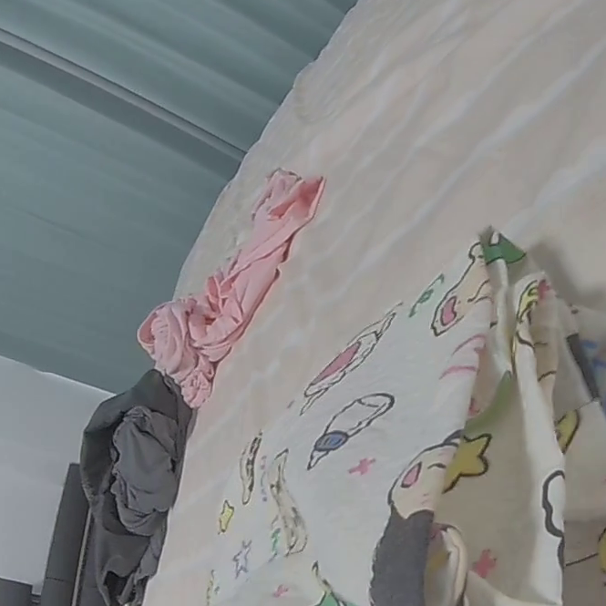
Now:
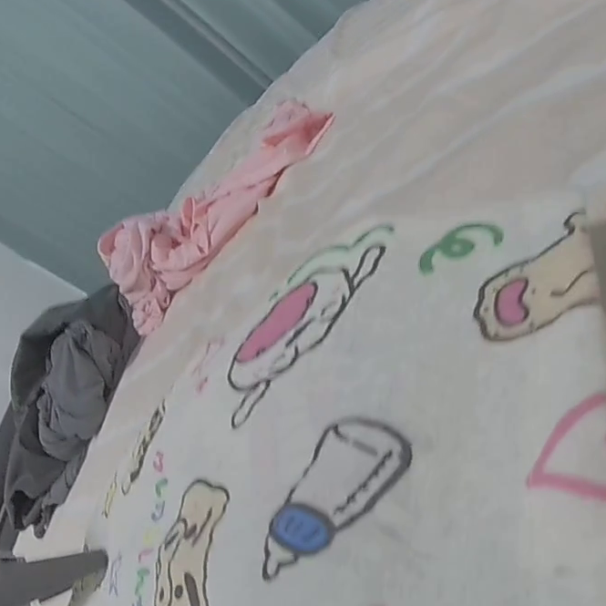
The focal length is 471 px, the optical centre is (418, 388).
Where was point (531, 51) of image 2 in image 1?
[483, 99]
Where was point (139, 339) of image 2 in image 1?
[193, 411]
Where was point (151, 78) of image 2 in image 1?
[128, 175]
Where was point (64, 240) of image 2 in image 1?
[71, 343]
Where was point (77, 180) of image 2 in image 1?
[78, 285]
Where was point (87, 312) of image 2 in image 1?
[140, 398]
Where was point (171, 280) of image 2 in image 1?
[213, 352]
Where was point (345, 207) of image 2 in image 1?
[367, 255]
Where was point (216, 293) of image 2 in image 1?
[264, 351]
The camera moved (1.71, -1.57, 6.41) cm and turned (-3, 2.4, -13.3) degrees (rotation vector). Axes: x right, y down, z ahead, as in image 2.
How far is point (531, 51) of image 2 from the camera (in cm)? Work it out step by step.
Same point in image 1: (483, 99)
Lens distortion: too large to triangulate
Estimated depth ≈ 21.9 cm
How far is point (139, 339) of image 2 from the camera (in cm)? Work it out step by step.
Same point in image 1: (193, 411)
Lens distortion: too large to triangulate
Estimated depth ≈ 57.4 cm
